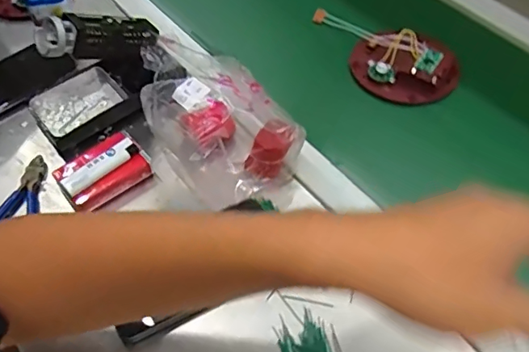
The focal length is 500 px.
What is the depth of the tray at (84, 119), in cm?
56.3
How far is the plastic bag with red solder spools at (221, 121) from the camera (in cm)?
51.9
